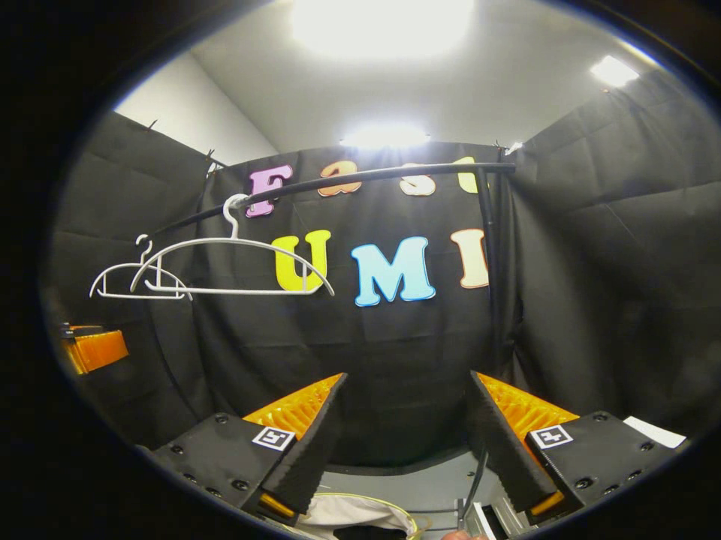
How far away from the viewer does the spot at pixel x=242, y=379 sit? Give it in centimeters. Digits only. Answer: 94.2
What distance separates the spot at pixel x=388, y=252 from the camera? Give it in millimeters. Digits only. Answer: 1052
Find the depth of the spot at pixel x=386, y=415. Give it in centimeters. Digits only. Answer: 87.8
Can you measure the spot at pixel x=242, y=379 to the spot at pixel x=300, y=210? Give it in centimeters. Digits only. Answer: 97.5
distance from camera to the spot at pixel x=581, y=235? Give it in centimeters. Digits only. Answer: 55.6
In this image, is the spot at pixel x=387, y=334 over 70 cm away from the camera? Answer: yes
